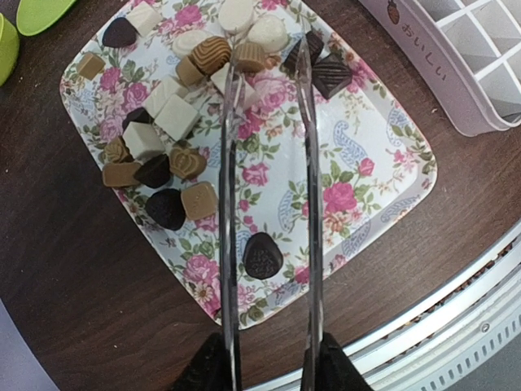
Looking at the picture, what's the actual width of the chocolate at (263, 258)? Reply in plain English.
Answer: Somewhere near 3 cm.
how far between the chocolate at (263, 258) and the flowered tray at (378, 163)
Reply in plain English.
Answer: My estimate is 11 cm.
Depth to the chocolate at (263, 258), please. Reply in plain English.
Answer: The depth is 19 cm.
